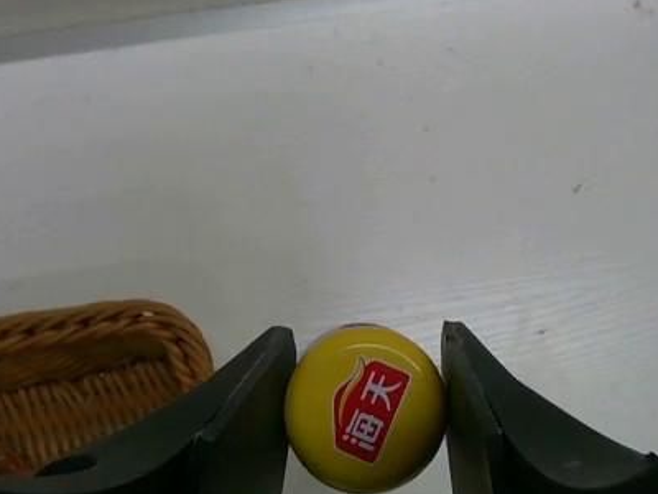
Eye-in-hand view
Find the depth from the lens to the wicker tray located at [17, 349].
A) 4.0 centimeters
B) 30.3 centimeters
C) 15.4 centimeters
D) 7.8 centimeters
B) 30.3 centimeters
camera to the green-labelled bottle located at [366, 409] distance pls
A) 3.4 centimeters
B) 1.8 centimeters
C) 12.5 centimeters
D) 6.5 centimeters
C) 12.5 centimeters
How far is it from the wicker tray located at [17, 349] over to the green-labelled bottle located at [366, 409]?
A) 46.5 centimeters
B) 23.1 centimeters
B) 23.1 centimeters
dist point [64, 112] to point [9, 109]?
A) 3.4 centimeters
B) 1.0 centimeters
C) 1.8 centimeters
A) 3.4 centimeters
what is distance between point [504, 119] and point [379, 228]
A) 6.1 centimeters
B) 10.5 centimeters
B) 10.5 centimeters
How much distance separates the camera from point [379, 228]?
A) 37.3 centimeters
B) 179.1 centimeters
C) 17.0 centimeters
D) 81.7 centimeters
A) 37.3 centimeters
